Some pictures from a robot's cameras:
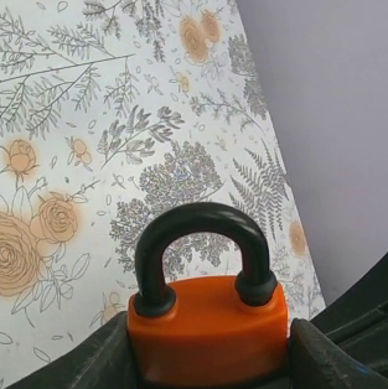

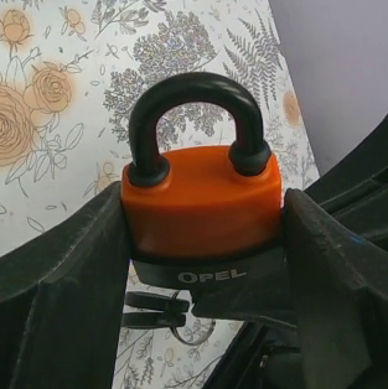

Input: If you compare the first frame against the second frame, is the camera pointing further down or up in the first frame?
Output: Up
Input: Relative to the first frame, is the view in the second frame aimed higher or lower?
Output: Lower
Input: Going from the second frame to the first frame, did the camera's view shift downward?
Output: No
